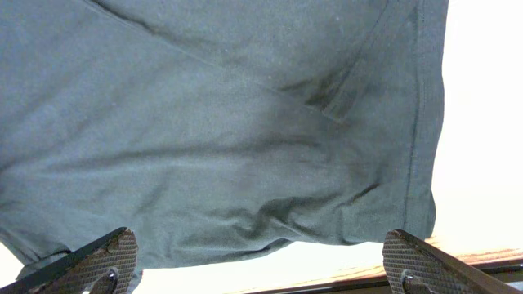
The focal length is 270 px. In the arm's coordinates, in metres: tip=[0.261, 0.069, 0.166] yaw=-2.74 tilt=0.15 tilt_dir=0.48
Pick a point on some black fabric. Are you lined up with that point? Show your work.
Black fabric: pixel (221, 125)
Where the gripper would land: (287, 105)
Offset right in the picture ≈ -0.067 m
Offset up in the picture ≈ -0.025 m
Picture right, in the arm's axes = (cos(yaw), sin(yaw)) = (cos(-2.74), sin(-2.74)) = (-0.920, -0.391)
Picture up, in the arm's axes = (-sin(yaw), cos(yaw)) = (0.391, -0.920)
Move = offset right × picture right + offset up × picture up = -0.067 × (-0.920, -0.391) + (-0.025) × (0.391, -0.920) = (0.052, 0.049) m
New position = tip + move = (0.261, 0.069) + (0.052, 0.049) = (0.313, 0.118) m
Length of the move = √(0.052² + 0.049²) = 0.071 m
Lined up (within 0.02 m)? 0.071 ≥ 0.02, so no
